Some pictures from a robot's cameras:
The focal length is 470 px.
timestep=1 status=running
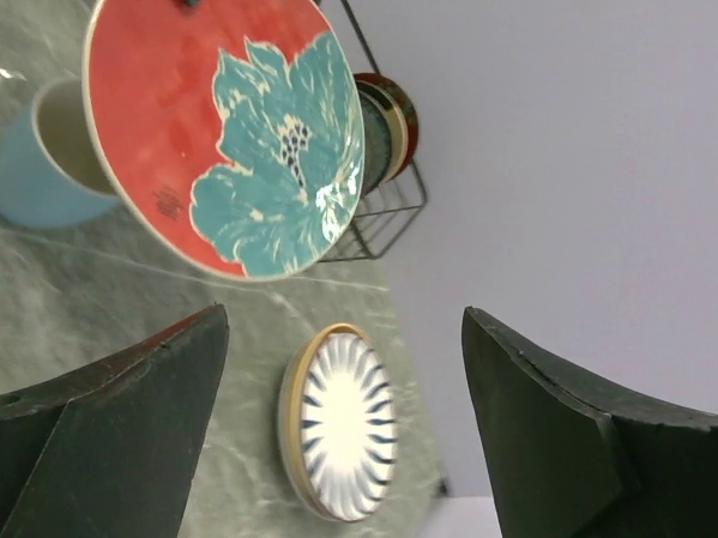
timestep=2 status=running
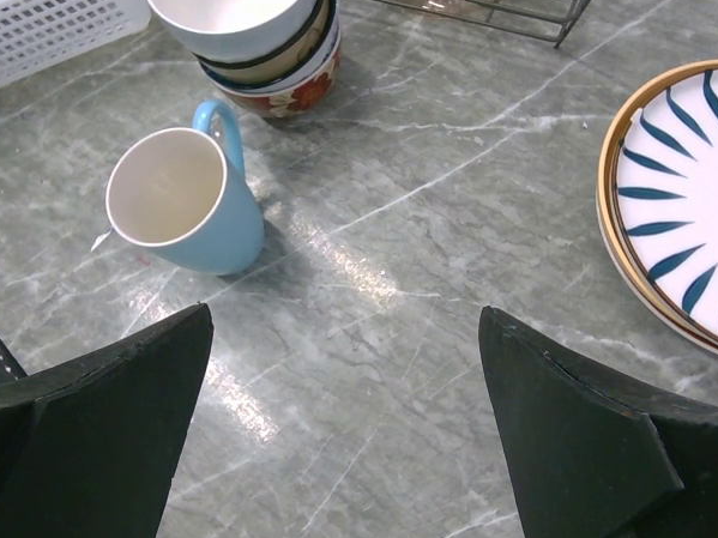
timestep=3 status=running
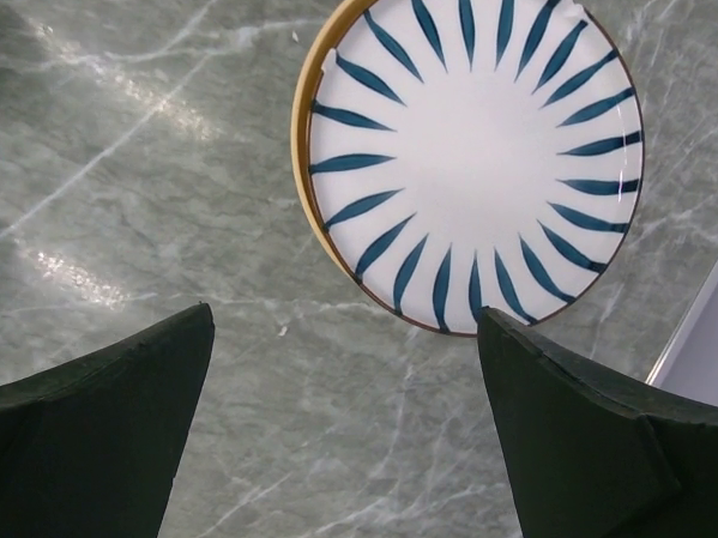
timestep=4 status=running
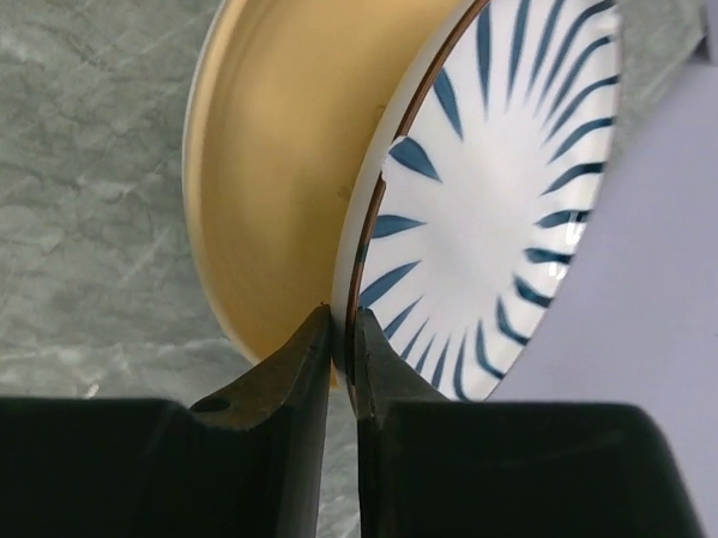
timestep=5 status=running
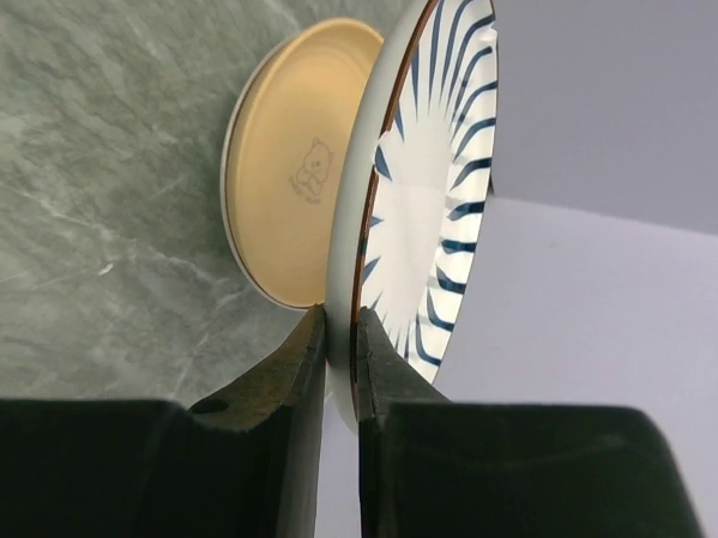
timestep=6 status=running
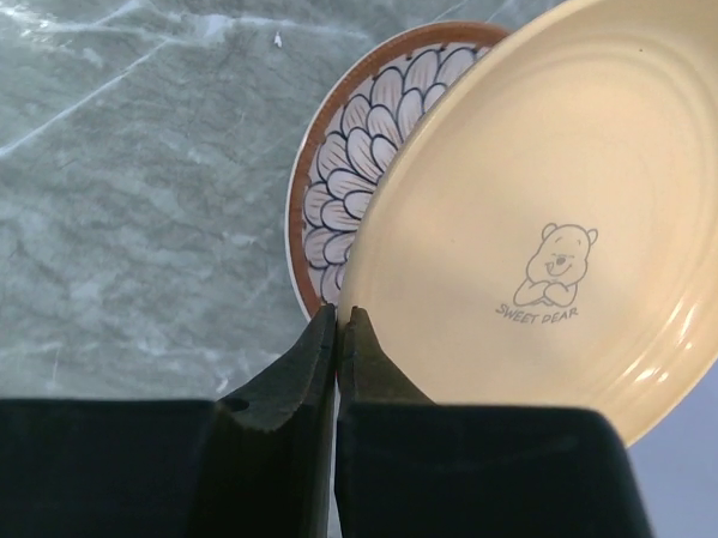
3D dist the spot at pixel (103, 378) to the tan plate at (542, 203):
222 millimeters
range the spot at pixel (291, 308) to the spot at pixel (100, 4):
172 millimeters
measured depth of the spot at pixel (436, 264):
157 millimeters
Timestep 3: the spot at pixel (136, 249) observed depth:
292 millimeters
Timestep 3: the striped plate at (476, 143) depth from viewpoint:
268 millimeters
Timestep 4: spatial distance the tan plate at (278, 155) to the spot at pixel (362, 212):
48 millimeters
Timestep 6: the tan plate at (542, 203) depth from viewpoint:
167 millimeters
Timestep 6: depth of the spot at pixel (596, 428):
34 millimeters
